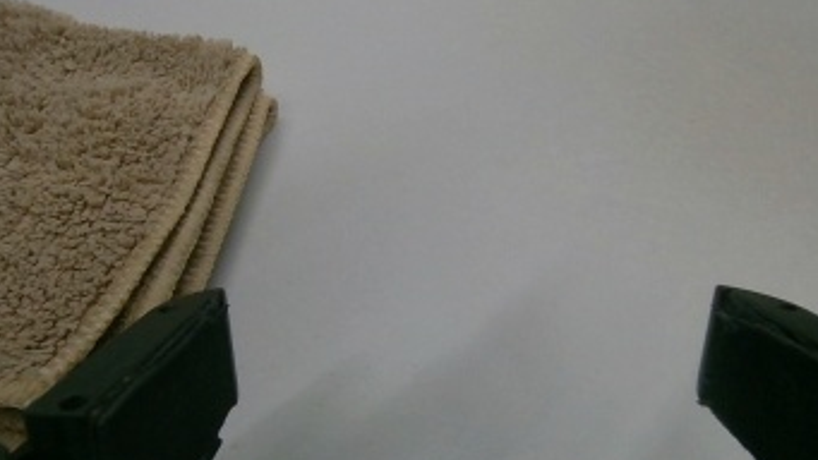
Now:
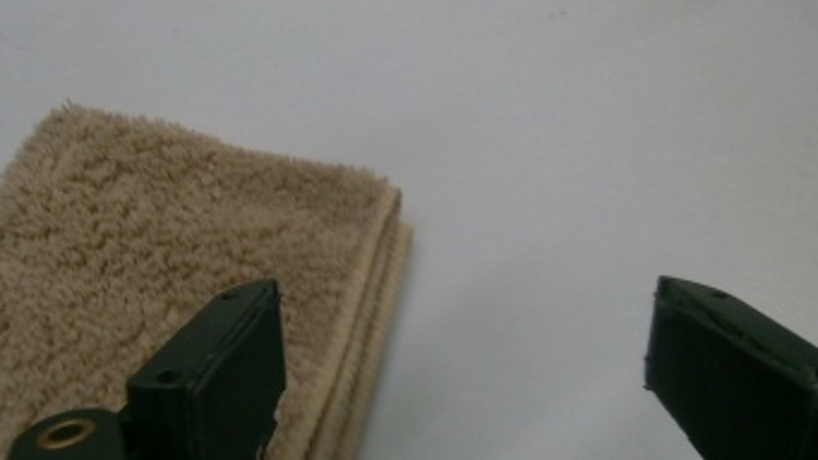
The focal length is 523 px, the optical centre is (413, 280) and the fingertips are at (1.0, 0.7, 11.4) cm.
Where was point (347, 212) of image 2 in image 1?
[203, 75]
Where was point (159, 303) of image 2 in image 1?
[0, 153]
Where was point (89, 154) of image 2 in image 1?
out of view
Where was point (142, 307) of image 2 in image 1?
out of view
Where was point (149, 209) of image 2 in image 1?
out of view
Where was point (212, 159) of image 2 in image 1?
[63, 33]
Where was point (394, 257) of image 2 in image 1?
[254, 119]
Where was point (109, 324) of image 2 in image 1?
out of view
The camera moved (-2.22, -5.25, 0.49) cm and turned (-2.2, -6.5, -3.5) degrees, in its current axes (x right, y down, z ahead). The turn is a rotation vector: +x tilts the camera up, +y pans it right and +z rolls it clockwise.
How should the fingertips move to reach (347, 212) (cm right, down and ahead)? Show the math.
Match in image 1: (203, 75)
Lens distortion: small
Corrected for the turn = (203, 75) rotated by (2.2, 6.5, 3.5) degrees = (279, 49)
Disparity in y = 49 - 212 = -163 px
Pixels from centre = 49 - 280 = -231 px
Depth = (focal length * move down - pixels from centre * move ahead) / disparity = (523 * (-5.25) - (-231) * 0.49) / (-163) = (-2745.75 - (-113.19)) / (-163) = -2632.56 / (-163) = 16.2 cm
Right of the camera = (x - centre x) * depth / focal length = (347 - 413) * 16.2 / 523 = -2.0 cm
Down from the camera = (y - centre y) * depth / focal length = (212 - 280) * 16.2 / 523 = -2.1 cm
Offset = (right, down, depth) - fingertips = (-2.0, -2.1, 16.2) - (1.0, 0.7, 11.4) = (-3.0, -2.8, 4.8) cm
Between the fingers? no
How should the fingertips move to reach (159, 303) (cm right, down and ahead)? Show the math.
Match in image 1: (0, 153)
Lens distortion: small
Corrected for the turn = (0, 153) rotated by (2.2, 6.5, 3.5) degrees = (93, 120)
Disparity in y = 120 - 303 = -183 px
Pixels from centre = 120 - 280 = -160 px
Depth = (focal length * move down - pixels from centre * move ahead) / disparity = (523 * (-5.25) - (-160) * 0.49) / (-183) = (-2745.75 - (-78.4)) / (-183) = -2667.35 / (-183) = 14.6 cm
Right of the camera = (x - centre x) * depth / focal length = (159 - 413) * 14.6 / 523 = -7.1 cm
Down from the camera = (y - centre y) * depth / focal length = (303 - 280) * 14.6 / 523 = 0.6 cm
Offset = (right, down, depth) - fingertips = (-7.1, 0.6, 14.6) - (1.0, 0.7, 11.4) = (-8.1, -0.1, 3.2) cm
Between the fingers? no
